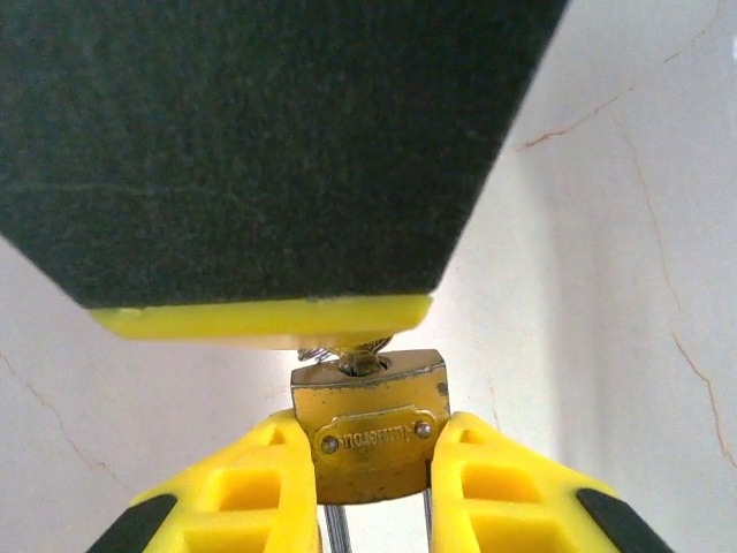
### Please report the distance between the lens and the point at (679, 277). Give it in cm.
14.3

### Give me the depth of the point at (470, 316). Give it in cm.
16.6

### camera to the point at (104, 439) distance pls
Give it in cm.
23.4

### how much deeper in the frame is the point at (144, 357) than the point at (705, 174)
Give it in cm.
8.3

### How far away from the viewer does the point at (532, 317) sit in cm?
15.9

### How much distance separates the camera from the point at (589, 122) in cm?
15.0

